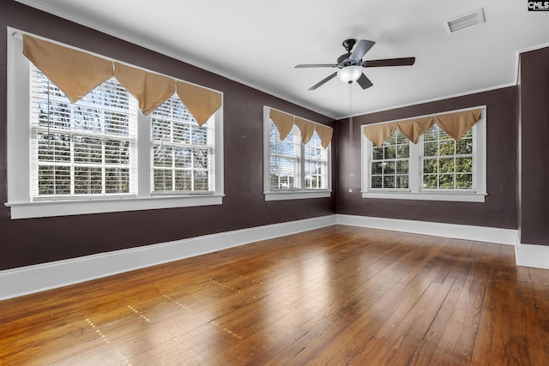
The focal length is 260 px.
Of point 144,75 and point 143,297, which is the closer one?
point 143,297

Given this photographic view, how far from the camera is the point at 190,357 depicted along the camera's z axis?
1.53 meters

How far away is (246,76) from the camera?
14.0 ft

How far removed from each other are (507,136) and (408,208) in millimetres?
2091

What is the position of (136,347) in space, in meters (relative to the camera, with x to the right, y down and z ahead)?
(-0.87, 1.05, 1.63)

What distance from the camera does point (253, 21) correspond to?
2.81 m

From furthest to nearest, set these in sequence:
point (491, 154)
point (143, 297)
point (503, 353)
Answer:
1. point (491, 154)
2. point (143, 297)
3. point (503, 353)

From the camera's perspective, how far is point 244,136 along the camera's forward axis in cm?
441

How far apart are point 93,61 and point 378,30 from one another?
10.4ft

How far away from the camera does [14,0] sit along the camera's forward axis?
240cm

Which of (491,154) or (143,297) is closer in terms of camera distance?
(143,297)

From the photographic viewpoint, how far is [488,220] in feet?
15.3

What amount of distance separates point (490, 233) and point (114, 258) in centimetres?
594

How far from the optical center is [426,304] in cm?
222

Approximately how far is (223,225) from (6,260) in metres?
2.40

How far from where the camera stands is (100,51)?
2891 mm

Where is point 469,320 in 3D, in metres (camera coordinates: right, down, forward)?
(1.48, 1.04, 1.96)

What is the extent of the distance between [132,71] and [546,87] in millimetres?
5125

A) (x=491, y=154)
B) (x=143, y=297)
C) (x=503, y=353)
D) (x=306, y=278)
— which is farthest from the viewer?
(x=491, y=154)

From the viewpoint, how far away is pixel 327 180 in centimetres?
642

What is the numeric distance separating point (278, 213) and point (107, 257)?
9.62 feet

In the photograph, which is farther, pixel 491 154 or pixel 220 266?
pixel 491 154

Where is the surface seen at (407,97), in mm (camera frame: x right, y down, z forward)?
(2664, -1724, 5176)
